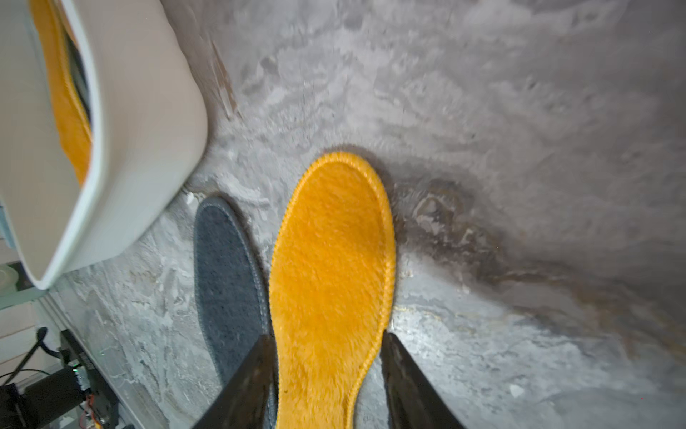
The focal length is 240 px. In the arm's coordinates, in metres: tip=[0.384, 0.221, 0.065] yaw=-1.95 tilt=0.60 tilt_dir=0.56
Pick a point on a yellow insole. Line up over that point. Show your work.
Yellow insole: at (332, 279)
Going straight down, the gripper lands at: (365, 304)
Offset right in the image ≈ -0.021 m
Offset up in the image ≈ 0.009 m
Image right, in the arm's axes = (cos(yaw), sin(yaw)) = (cos(-1.95), sin(-1.95)) = (-0.370, -0.929)
Image up, in the arm's axes = (-sin(yaw), cos(yaw)) = (0.929, -0.370)
Move = offset right × image right + offset up × image up = -0.021 × (-0.370, -0.929) + 0.009 × (0.929, -0.370) = (0.016, 0.016) m
Goal = tip + move = (0.384, 0.221) + (0.016, 0.016) = (0.400, 0.237) m
Distance to move = √(0.016² + 0.016²) = 0.023 m
Lined up already (within 0.02 m)? 0.023 ≥ 0.02, so no
